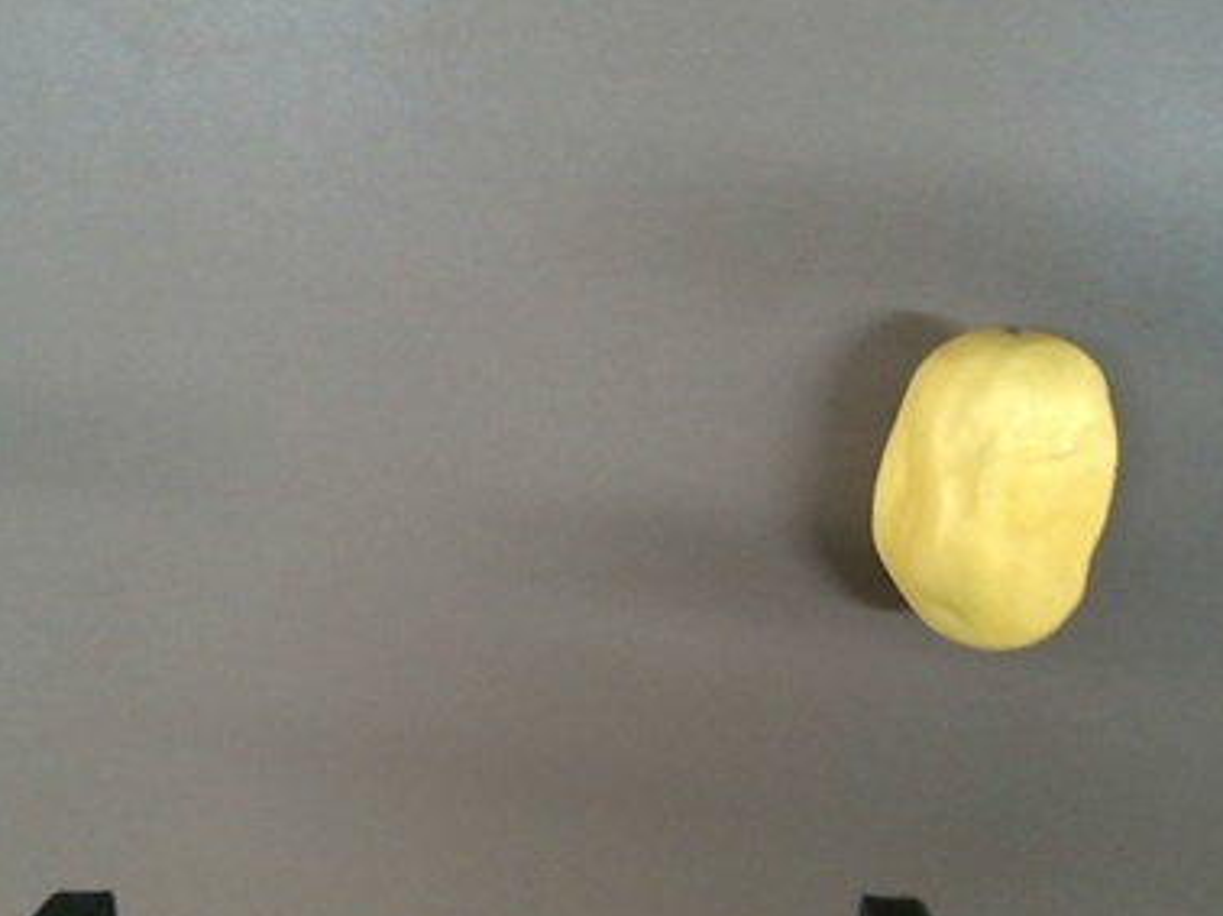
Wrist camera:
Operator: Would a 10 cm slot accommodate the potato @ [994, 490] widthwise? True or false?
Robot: true
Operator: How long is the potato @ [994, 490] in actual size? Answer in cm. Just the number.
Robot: 8.0
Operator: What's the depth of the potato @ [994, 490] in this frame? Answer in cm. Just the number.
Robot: 29.5
